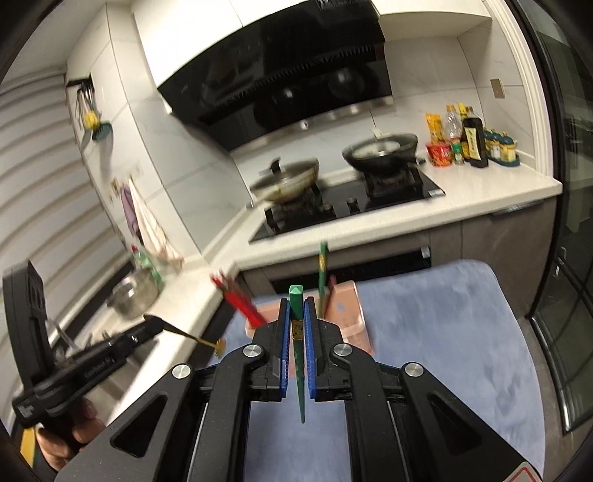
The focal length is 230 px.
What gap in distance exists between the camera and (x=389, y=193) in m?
0.798

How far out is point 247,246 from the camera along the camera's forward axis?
2.949 ft

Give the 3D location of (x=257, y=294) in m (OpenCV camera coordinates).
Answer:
(-0.167, 0.183, 0.921)

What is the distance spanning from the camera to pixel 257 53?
0.601 metres

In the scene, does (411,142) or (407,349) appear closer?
(407,349)

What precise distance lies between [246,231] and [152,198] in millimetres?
458

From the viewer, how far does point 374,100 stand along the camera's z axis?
0.860 m

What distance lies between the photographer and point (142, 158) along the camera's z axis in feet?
2.216

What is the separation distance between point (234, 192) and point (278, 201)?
1.244 ft

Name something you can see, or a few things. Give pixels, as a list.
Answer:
- green chopstick (298, 355)
- thin gold utensil (193, 336)

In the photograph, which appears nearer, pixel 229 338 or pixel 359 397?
pixel 359 397

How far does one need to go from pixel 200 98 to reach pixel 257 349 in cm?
102.1

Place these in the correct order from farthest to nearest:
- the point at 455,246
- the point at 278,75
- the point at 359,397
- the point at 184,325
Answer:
the point at 278,75
the point at 455,246
the point at 184,325
the point at 359,397

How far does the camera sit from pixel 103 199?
829 mm

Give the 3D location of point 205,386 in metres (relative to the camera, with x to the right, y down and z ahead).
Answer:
(-0.032, 0.048, 0.065)

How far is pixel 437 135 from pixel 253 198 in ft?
3.596

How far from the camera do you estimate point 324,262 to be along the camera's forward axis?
34.4 centimetres

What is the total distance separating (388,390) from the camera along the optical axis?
0.207 feet
